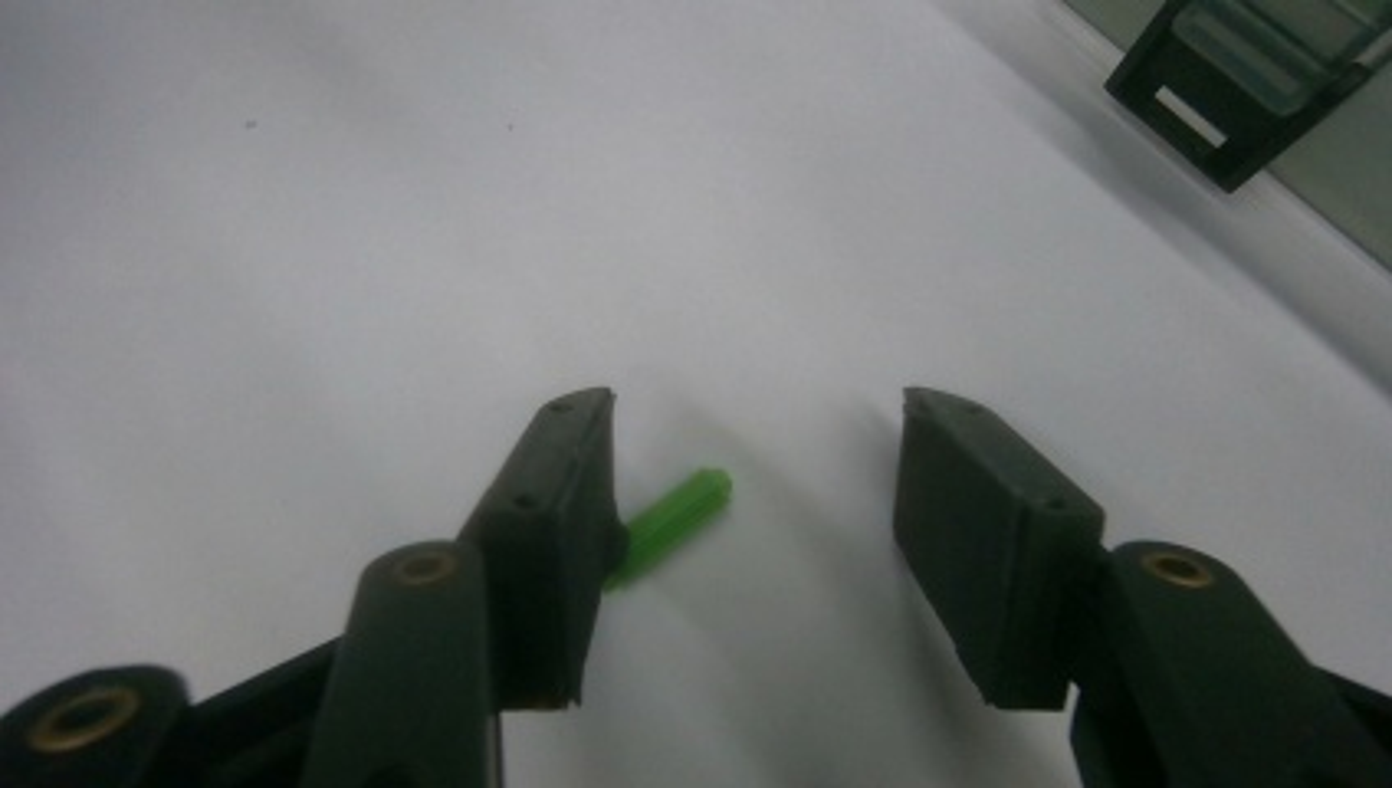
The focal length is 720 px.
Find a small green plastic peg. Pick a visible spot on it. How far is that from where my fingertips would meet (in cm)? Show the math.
Where the fingertips would meet: pixel (752, 449), depth ~ 11.2 cm
Small green plastic peg: pixel (677, 510), depth ~ 10.9 cm
Ahead = object depth - fingertip depth = 10.9 - 11.2 = -0.3 cm
Right of the fingertips ~ -1.2 cm
Down from the fingertips ~ 0.9 cm
Total distance = sqrt(ahead**2 + right**2 + down**2) = sqrt((-0.3)**2 + (-1.2)**2 + 0.9**2) = 1.5 cm
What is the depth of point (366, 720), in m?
0.051
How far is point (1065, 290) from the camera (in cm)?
11.7
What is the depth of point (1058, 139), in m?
0.123
